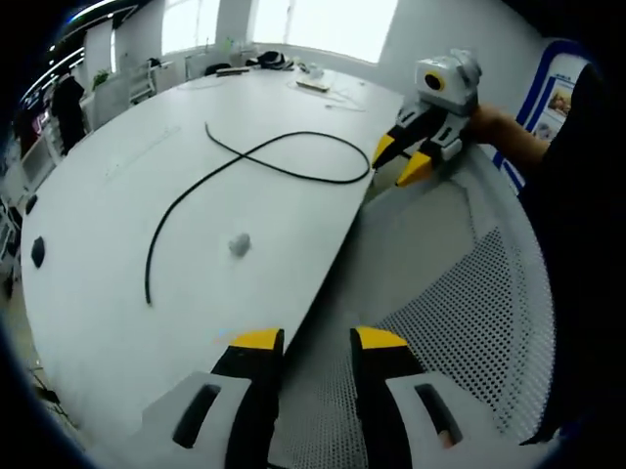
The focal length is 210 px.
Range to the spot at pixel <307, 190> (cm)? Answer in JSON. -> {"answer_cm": 38.4}
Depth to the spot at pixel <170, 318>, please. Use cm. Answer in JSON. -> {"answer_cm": 20.4}
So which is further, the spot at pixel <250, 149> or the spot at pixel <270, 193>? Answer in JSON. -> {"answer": "spot at pixel <250, 149>"}
